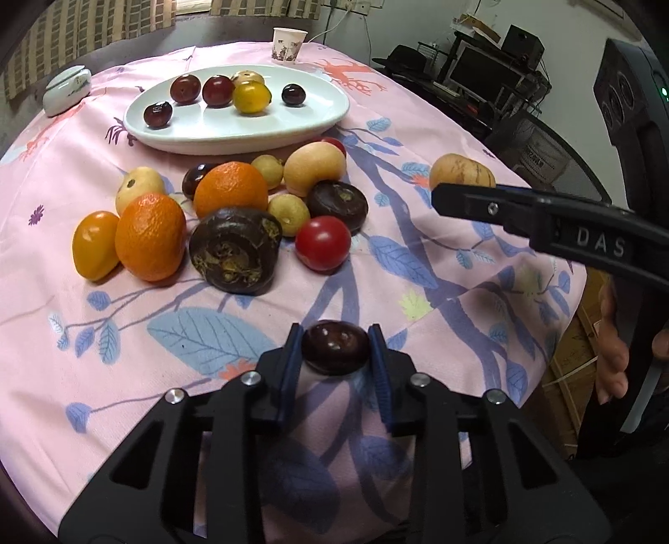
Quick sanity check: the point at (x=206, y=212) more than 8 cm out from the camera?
yes

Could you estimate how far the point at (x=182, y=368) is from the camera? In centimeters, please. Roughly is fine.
10

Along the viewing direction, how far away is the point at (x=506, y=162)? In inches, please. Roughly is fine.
37

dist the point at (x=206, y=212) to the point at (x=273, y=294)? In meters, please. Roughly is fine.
0.06

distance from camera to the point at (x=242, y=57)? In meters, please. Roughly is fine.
0.41

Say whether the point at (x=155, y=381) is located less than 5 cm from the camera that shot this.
no

